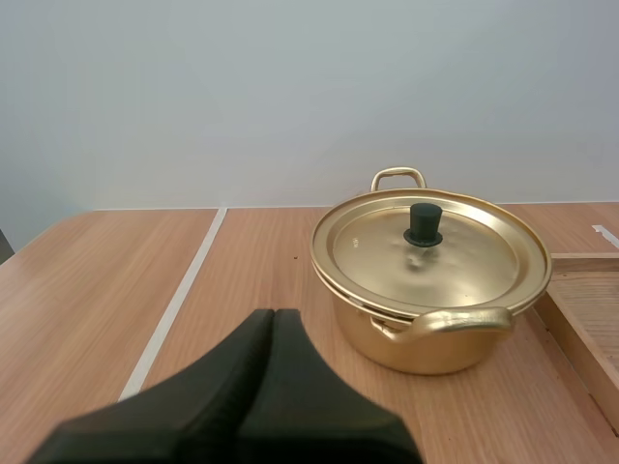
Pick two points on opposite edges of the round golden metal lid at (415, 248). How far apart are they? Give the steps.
Physical size ≈ 16.1 cm
Edge pixels: (330, 211), (533, 300)
Size in the image = √((533 − 330)² + (300 − 211)²) = 222 px
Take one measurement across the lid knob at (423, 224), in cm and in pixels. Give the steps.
Physical size ≈ 3.1 cm
Edge pixels: (423, 203), (423, 246)
Size in the image = 246 − 203 = 43 px
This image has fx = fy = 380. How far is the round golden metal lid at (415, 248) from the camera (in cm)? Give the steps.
Distance = focal length × physical size ÷ size in the image = 380 × 16.1 ÷ 222 = 27.6 cm
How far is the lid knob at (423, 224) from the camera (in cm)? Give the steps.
Distance = focal length × physical size ÷ size in the image = 380 × 3.1 ÷ 43 = 27.4 cm
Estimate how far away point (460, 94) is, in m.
0.416
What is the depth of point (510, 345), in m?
0.285
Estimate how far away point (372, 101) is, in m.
0.423
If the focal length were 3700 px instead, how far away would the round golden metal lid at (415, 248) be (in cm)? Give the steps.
Distance = focal length × physical size ÷ size in the image = 3700 × 16.1 ÷ 222 = 268.3 cm
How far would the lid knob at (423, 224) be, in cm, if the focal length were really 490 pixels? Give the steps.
Distance = focal length × physical size ÷ size in the image = 490 × 3.1 ÷ 43 = 35.3 cm
